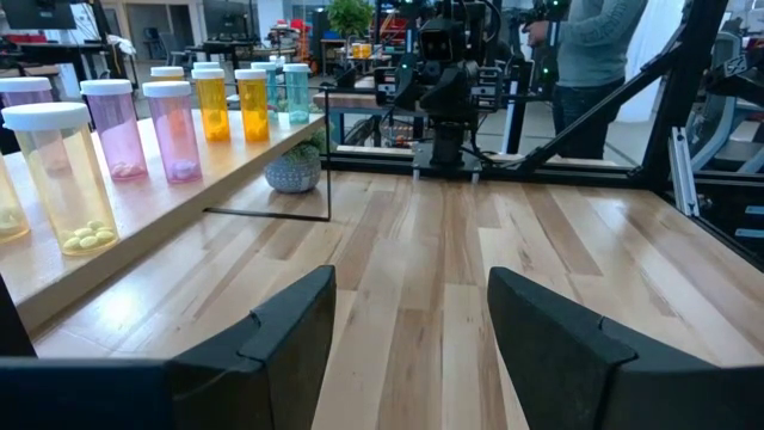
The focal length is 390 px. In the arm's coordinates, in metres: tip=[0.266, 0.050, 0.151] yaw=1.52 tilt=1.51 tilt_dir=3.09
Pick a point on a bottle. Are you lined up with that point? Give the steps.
Bottle: at (49, 124)
Spot straight below the gripper: below the image
Gap right in the image ≈ -0.147 m
Gap up in the image ≈ 0.066 m
Image right, in the arm's axes = (cos(yaw), sin(yaw)) = (cos(1.52), sin(1.52)) = (0.051, 0.999)
Image up, in the arm's axes = (-sin(yaw), cos(yaw)) = (-0.999, 0.051)
Move = gap right × image right + gap up × image up = -0.147 × (0.051, 0.999) + 0.066 × (-0.999, 0.051) = (-0.073, -0.143) m
Goal = tip + move = (0.266, 0.050) + (-0.073, -0.143) = (0.193, -0.093) m
Distance to move = √((-0.073)² + (-0.143)²) = 0.161 m
Lined up (within 0.02 m)? 0.161 ≥ 0.02, so no
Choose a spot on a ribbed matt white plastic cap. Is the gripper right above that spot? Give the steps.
Ribbed matt white plastic cap: at (173, 88)
Spot straight below the gripper: below the image
Gap right in the image ≈ -0.140 m
Gap up in the image ≈ 0.156 m
Image right, in the arm's axes = (cos(yaw), sin(yaw)) = (cos(1.52), sin(1.52)) = (0.051, 0.999)
Image up, in the arm's axes = (-sin(yaw), cos(yaw)) = (-0.999, 0.051)
Move = gap right × image right + gap up × image up = -0.140 × (0.051, 0.999) + 0.156 × (-0.999, 0.051) = (-0.163, -0.132) m
Goal = tip + move = (0.266, 0.050) + (-0.163, -0.132) = (0.103, -0.082) m
Distance to move = √((-0.163)² + (-0.132)²) = 0.210 m
Lined up (within 0.02 m)? 0.210 ≥ 0.02, so no
